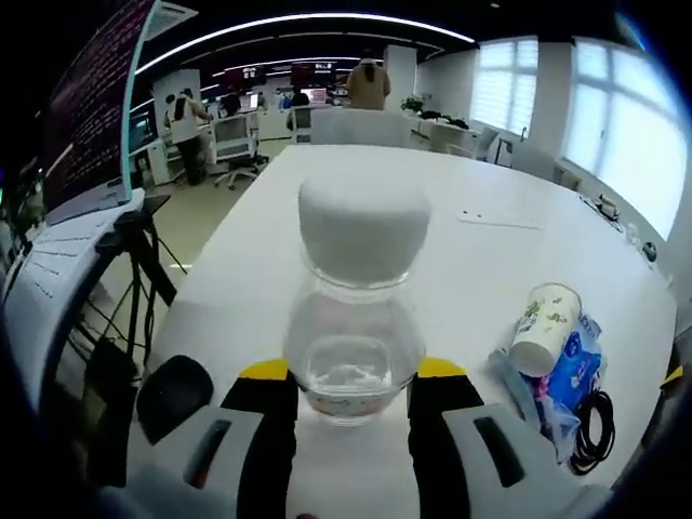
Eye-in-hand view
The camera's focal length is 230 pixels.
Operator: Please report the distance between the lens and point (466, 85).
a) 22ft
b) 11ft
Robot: b
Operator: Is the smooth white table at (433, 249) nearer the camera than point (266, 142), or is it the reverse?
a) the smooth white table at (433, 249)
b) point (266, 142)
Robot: a
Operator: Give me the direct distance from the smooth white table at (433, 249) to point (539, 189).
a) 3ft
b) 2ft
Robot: a
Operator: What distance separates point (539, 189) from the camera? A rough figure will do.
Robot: 2ft
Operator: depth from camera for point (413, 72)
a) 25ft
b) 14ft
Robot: b
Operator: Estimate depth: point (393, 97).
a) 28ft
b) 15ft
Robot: b
